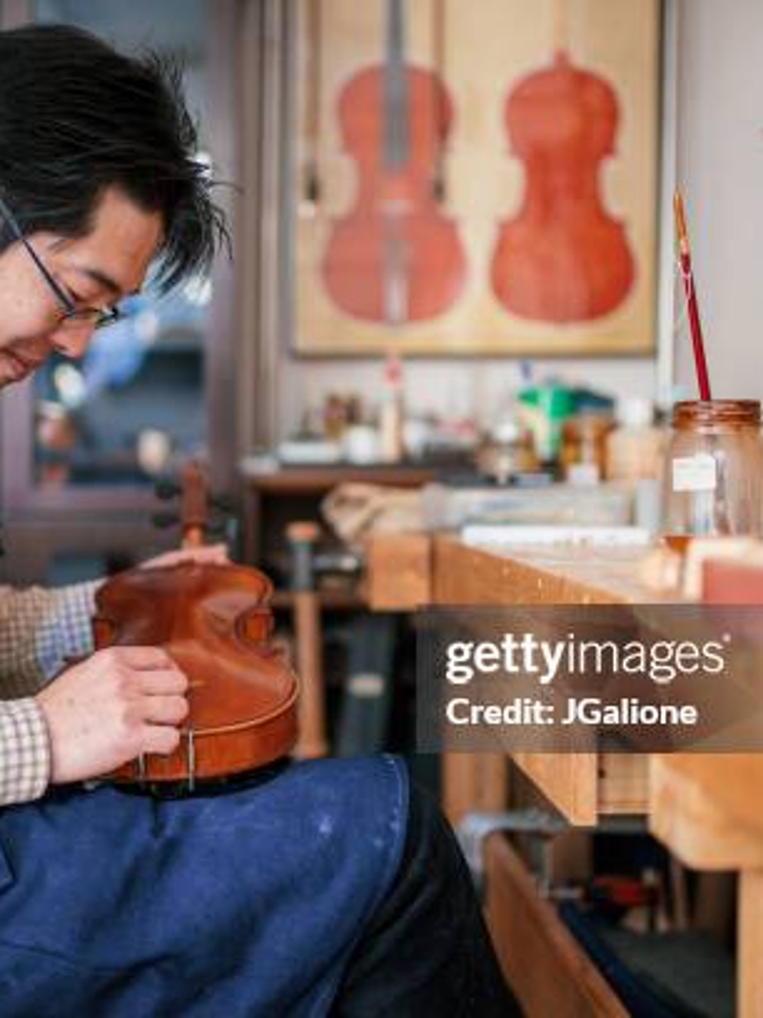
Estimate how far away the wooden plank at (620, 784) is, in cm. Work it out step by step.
Edge pixels: (623, 753), (623, 815)
Real span parallel to the image plane: about 5.0 cm
Apparent span = 815 - 753 = 62 px
Focal length: about 1250 px
Depth = focal length * real span / apparent span = 1250 * 5.0 / 62 = 100.8 cm
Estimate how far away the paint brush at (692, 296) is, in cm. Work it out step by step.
Edge pixels: (674, 190), (704, 401)
Real span parallel to the image plane: about 20.2 cm
Apparent span = sqrt((704 - 674)^2 + (401 - 190)^2) = 213 px
Depth = focal length * real span / apparent span = 1250 * 20.2 / 213 = 118.5 cm
